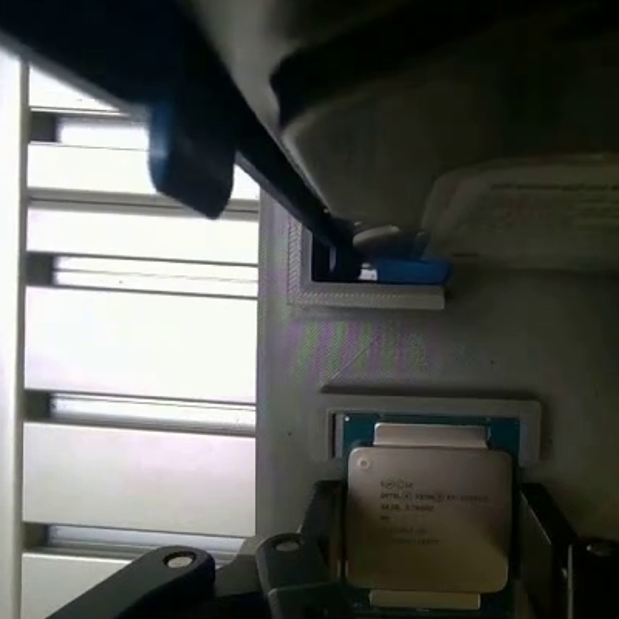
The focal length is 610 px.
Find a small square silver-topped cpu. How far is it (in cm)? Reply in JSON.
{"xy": [429, 511], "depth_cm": 15.0}
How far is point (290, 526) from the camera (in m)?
0.17
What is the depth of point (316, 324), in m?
0.16
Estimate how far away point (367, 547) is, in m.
0.15
